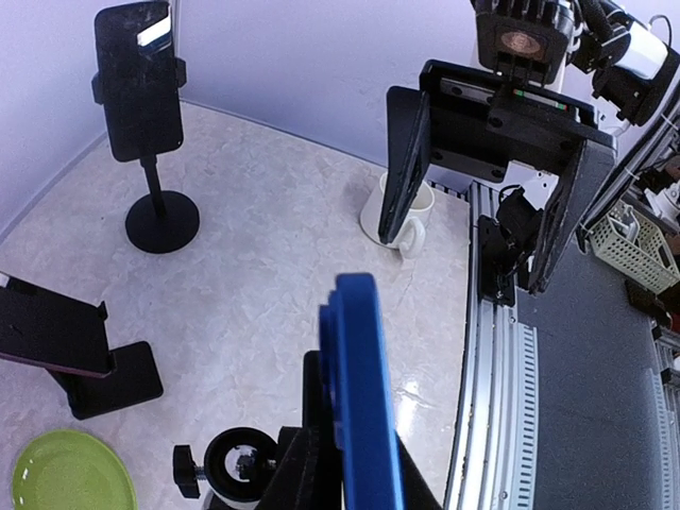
Q: Pick the farther one: the point at 491,122 or the point at 441,204.
A: The point at 441,204
Q: What's the z-distance of the point at 543,471 from the camera?
A: 40.5 cm
Q: Which object, the point at 87,351 or the point at 624,322, has more distance to the camera?
A: The point at 624,322
Q: How far off is the point at 228,43 from whoever took this picture?
A: 67.5 cm
Q: Camera-to-point at 320,237 range?
A: 56.9 cm
